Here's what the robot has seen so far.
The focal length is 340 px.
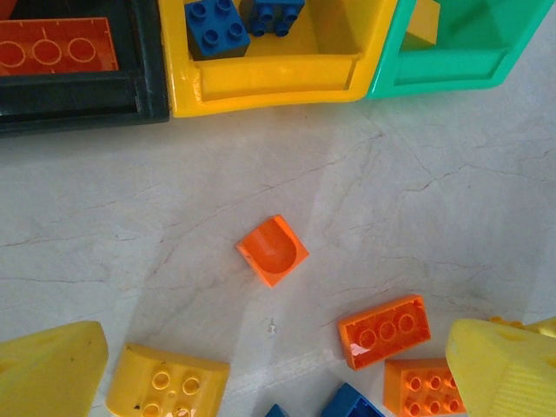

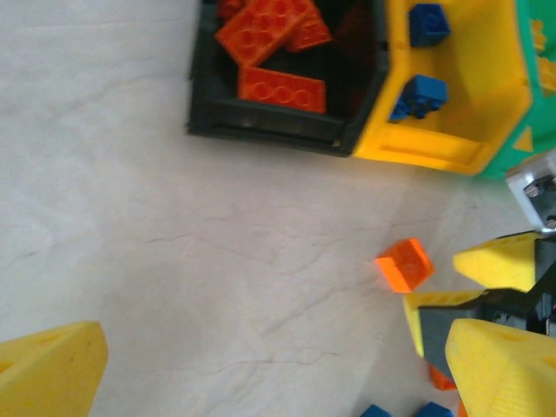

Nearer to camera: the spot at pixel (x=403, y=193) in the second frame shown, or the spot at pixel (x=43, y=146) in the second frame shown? The spot at pixel (x=43, y=146) in the second frame shown
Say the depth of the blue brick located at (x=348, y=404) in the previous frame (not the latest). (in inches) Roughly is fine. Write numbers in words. Eight inches
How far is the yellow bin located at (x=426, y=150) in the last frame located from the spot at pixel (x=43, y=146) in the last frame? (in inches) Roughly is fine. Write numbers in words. Ten inches
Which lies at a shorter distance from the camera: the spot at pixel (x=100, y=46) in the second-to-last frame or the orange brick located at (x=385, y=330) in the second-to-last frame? The spot at pixel (x=100, y=46) in the second-to-last frame
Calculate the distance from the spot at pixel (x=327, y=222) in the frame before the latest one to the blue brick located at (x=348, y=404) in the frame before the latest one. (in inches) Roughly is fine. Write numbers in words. Five inches
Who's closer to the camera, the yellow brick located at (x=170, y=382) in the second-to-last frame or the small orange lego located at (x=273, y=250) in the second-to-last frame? The yellow brick
